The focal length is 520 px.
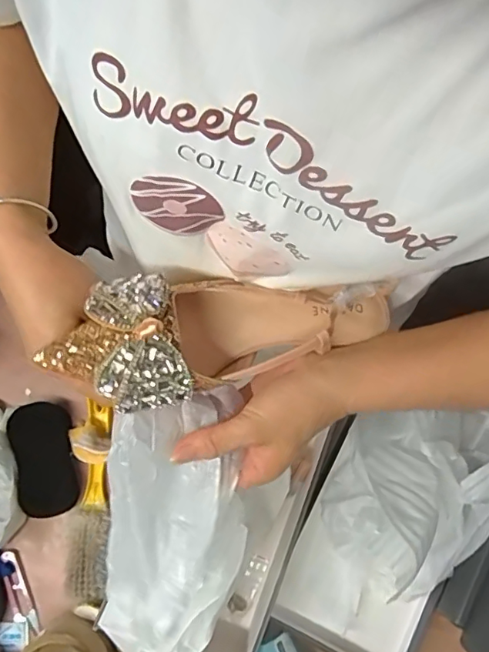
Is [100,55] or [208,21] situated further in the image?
[100,55]

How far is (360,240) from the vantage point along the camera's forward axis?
271 millimetres

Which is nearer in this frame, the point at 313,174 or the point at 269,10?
the point at 269,10

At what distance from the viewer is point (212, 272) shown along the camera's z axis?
36.9 cm

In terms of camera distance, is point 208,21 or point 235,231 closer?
point 208,21

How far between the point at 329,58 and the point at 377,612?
0.564m

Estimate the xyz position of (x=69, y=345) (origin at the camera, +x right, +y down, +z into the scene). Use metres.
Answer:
(-0.103, 0.011, 0.306)

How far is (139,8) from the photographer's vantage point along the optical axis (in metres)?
0.217

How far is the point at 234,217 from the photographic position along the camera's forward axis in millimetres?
292

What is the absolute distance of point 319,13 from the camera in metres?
0.192

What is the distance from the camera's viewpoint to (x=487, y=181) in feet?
0.757

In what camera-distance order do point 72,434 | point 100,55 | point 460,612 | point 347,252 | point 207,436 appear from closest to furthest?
1. point 100,55
2. point 347,252
3. point 207,436
4. point 460,612
5. point 72,434

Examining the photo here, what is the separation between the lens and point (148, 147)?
0.264 metres

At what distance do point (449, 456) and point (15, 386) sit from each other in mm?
499

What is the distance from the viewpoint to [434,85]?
0.204 meters

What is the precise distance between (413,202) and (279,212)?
6.8cm

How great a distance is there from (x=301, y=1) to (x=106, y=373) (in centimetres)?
21.3

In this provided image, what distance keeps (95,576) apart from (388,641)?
1.079 feet

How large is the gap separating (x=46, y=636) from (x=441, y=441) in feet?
1.453

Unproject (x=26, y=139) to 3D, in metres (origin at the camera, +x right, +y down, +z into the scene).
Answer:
(-0.150, -0.128, 0.359)

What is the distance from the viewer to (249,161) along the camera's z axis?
0.847 ft

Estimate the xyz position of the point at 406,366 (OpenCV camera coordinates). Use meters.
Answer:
(0.109, 0.028, 0.348)

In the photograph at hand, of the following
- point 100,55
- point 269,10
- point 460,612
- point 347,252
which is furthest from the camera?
point 460,612
